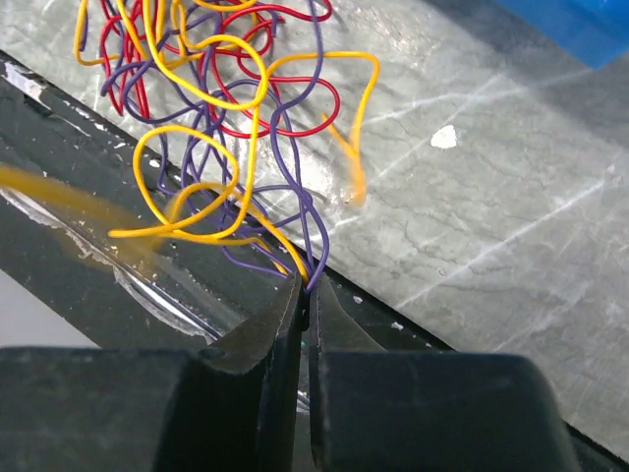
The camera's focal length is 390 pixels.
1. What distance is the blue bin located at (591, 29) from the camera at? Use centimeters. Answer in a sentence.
It's roughly 9.4 centimeters from the lens.
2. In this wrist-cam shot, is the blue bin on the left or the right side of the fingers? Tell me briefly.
Right for the blue bin.
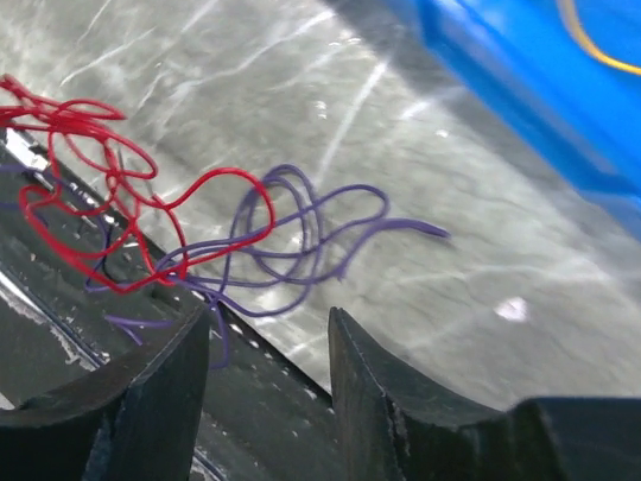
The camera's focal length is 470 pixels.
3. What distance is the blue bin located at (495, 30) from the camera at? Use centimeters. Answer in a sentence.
It's roughly 11.0 centimeters from the lens.
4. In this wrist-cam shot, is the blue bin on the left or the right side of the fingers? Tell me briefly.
Right for the blue bin.
